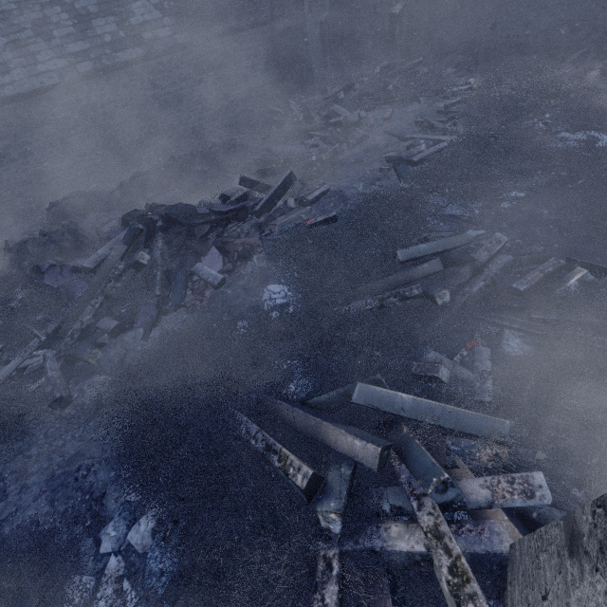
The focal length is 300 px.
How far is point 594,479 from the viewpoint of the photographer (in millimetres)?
2398

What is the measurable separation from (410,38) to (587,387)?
13.8 meters

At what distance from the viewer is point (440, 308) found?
12.2 ft

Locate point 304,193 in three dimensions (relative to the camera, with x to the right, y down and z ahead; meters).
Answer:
(0.03, -2.49, 6.84)

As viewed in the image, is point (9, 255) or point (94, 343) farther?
point (9, 255)

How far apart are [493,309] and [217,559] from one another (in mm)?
3940

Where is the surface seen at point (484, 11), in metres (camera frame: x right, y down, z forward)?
(6.04, -9.75, 10.15)

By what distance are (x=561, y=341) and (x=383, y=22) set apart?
1551 centimetres

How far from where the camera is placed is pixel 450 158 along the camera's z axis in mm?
6410

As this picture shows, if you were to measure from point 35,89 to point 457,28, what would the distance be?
45.5ft

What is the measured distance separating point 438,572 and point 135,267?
5.73 m

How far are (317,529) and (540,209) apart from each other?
19.0 feet

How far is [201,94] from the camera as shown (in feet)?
35.1

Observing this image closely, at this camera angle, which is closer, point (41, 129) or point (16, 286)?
point (16, 286)

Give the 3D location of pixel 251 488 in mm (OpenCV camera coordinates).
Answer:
(-461, 1653, 2705)

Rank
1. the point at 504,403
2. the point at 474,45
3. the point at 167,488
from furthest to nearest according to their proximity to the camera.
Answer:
the point at 474,45, the point at 504,403, the point at 167,488

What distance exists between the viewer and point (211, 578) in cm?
244

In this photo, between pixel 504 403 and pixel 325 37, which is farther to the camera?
pixel 325 37

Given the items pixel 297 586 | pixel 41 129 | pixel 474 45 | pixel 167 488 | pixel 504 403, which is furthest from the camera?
pixel 474 45

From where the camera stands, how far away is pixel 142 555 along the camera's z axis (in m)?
2.76

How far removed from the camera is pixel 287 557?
7.56 feet

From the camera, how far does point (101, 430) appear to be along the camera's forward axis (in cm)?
377

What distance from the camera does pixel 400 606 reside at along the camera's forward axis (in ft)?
6.90
